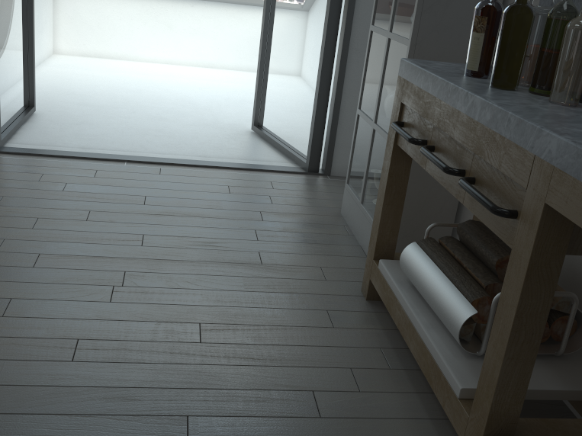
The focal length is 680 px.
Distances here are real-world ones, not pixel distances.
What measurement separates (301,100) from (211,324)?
19507 millimetres

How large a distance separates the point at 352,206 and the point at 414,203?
50 centimetres

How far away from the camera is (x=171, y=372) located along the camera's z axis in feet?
6.97

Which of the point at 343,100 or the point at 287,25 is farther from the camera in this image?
the point at 287,25

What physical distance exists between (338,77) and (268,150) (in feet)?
2.83

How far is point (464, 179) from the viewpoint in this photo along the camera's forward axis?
1831 millimetres

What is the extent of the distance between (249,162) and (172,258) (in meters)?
1.60

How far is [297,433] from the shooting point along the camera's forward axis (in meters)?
1.93

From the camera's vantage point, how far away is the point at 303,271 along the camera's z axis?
2.94 metres

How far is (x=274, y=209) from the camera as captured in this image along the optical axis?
3.62 m

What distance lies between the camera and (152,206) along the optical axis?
11.3 ft

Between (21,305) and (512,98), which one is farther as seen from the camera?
(21,305)

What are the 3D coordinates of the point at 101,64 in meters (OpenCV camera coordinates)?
(-2.04, -1.66, 7.24)

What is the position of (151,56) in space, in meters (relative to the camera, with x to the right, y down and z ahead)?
(-1.60, -1.85, 7.70)

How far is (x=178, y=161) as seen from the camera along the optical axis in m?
4.19

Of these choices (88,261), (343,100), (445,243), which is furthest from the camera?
(343,100)

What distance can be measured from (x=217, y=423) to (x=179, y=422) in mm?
105

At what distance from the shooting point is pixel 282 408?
6.64 feet

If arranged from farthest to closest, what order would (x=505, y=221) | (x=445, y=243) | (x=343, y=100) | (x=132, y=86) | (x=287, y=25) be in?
(x=287, y=25) → (x=132, y=86) → (x=343, y=100) → (x=445, y=243) → (x=505, y=221)

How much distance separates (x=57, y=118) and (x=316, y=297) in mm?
3007

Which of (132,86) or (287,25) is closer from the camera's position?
(132,86)

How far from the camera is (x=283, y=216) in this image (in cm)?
354

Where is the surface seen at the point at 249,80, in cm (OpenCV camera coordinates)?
(-46, -150, 735)
